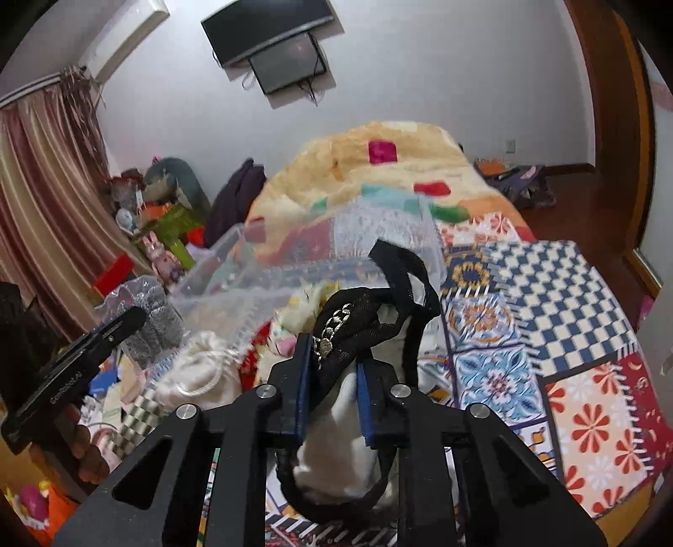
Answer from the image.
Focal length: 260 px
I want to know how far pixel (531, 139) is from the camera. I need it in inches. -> 46.7 in
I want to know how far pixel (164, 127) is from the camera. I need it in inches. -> 55.5 in
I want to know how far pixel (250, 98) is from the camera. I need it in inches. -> 51.3 in
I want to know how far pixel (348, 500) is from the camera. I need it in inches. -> 2.7 in
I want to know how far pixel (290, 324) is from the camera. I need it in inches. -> 6.1 in
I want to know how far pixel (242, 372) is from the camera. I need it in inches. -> 6.6 in
